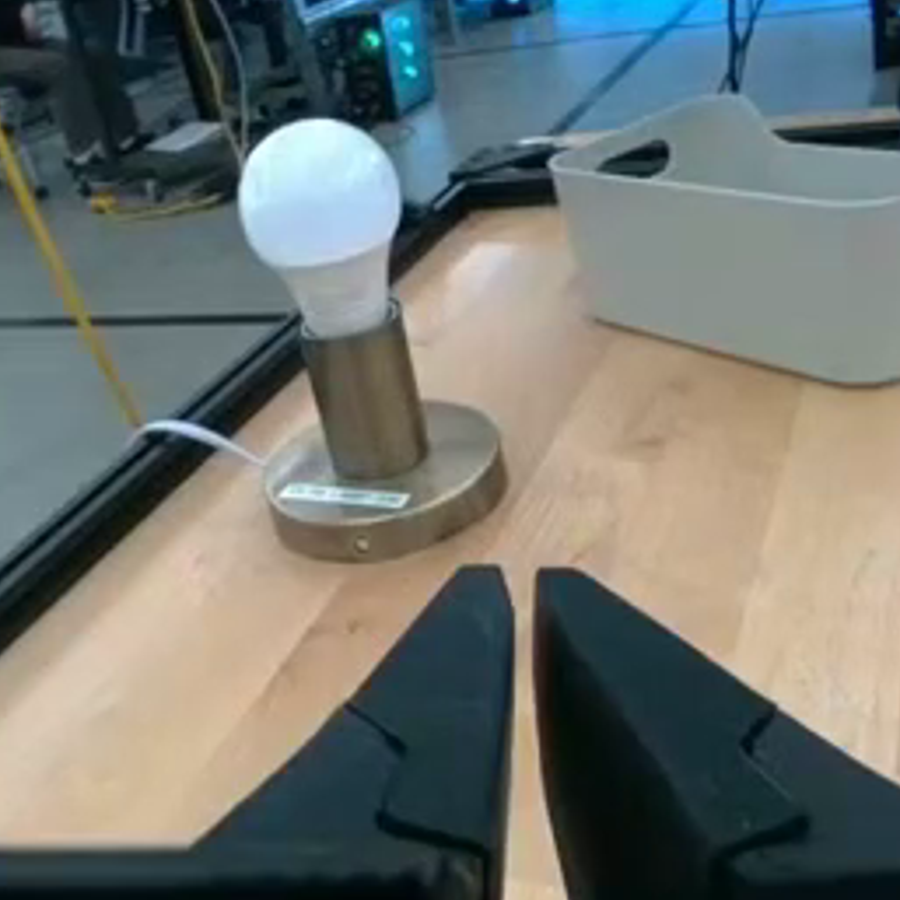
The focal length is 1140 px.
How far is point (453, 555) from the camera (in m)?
0.424
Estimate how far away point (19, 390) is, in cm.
291.6
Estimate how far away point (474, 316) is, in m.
0.633
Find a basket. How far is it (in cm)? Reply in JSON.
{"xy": [807, 257], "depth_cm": 45.9}
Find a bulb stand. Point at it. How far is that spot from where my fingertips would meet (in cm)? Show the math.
Where the fingertips would meet: at (513, 605), depth ≈ 11.0 cm
Bulb stand: at (386, 478), depth ≈ 44.6 cm
Ahead = object depth - fingertip depth = 44.6 - 11.0 = 33.6 cm
Right of the fingertips ≈ -1.9 cm
Down from the fingertips ≈ 0.9 cm
Total distance = √(ahead² + right² + down²) = √(33.6² + (-1.9)² + 0.9²) = 33.7 cm
